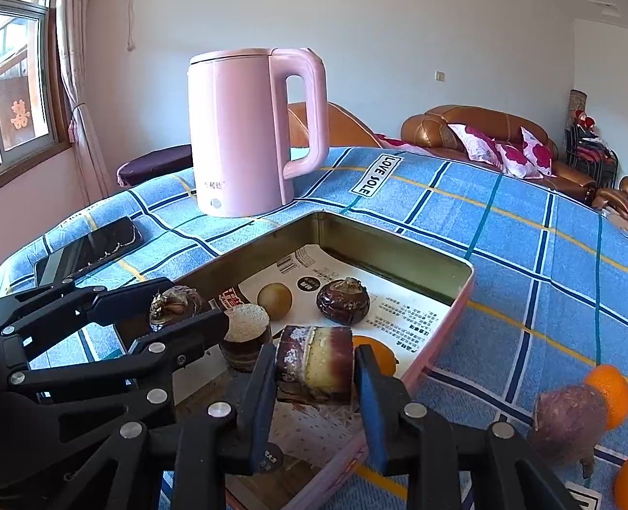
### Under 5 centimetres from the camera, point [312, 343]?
No

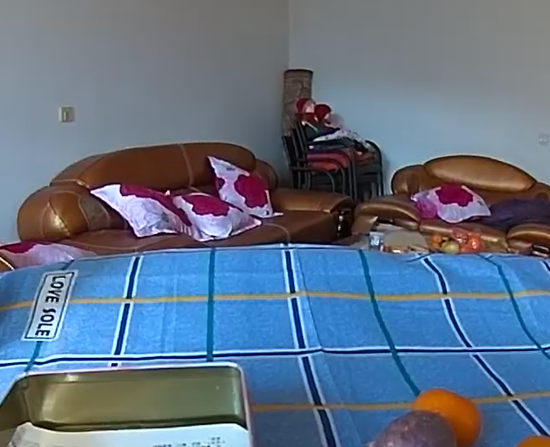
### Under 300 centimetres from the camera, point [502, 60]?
No

